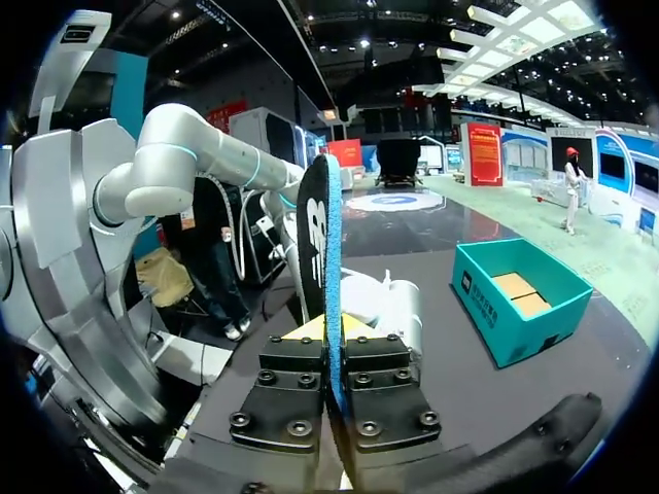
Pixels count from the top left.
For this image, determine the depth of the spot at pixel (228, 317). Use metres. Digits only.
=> 1.41
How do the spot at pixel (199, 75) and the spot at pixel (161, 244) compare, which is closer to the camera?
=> spot at pixel (161, 244)
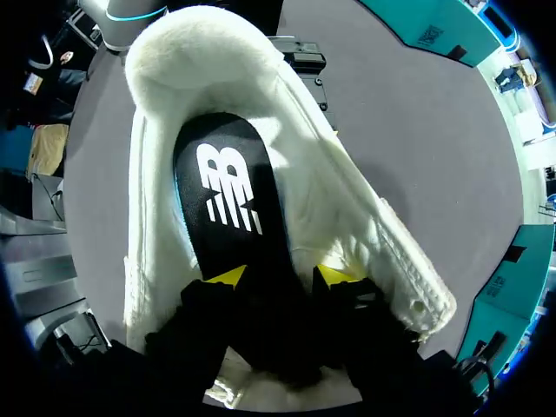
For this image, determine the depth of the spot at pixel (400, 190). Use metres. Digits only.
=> 0.14
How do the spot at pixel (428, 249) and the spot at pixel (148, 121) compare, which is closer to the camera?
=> spot at pixel (148, 121)
